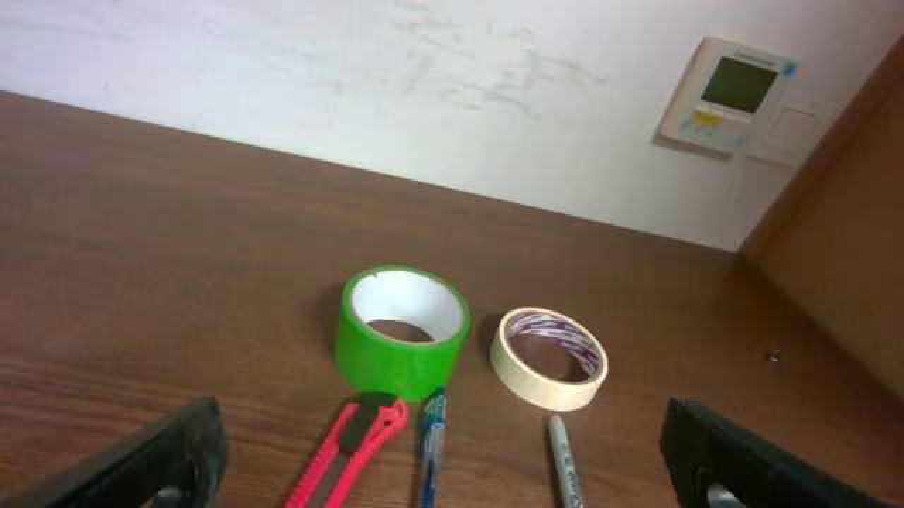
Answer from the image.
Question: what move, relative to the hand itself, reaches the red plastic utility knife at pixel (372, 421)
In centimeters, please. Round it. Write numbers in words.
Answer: five centimetres left, fourteen centimetres down and fourteen centimetres forward

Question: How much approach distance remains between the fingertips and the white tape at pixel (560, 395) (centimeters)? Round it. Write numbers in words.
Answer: nineteen centimetres

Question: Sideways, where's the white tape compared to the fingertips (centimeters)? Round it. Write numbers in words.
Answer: eight centimetres right

